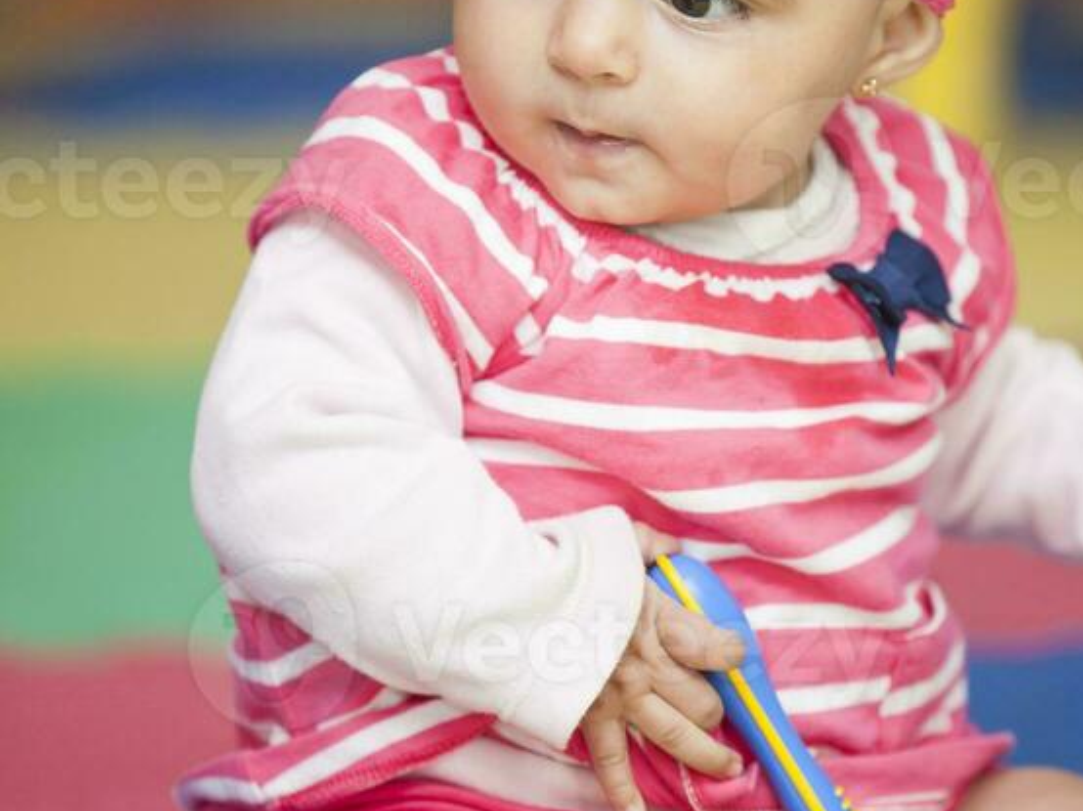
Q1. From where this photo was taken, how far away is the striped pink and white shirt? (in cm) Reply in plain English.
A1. The camera is 97.3 centimetres from the striped pink and white shirt.

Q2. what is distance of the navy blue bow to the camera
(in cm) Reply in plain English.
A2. 102.1 centimetres, roughly.

